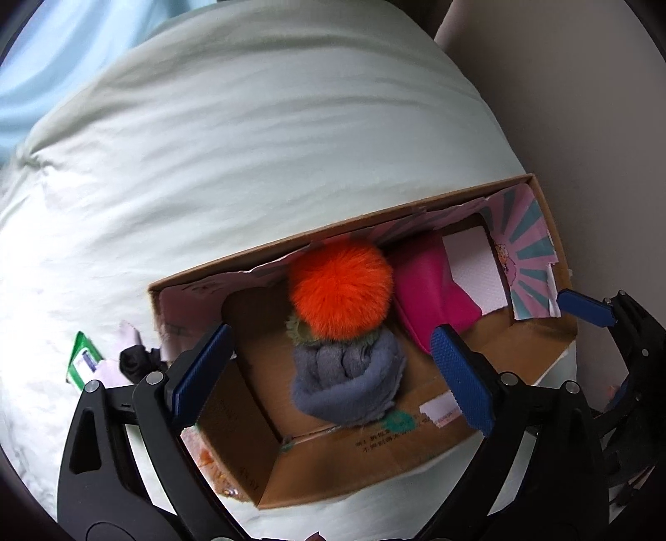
If a loop walks image rows from top to bottom, which of the grey fleece roll or the orange pom-pom does it hit first?
a) the orange pom-pom
b) the grey fleece roll
=> a
Reading the image line by line, starting at the top like a page of text, which of the grey fleece roll or the orange pom-pom comes later?
a) the orange pom-pom
b) the grey fleece roll
=> b
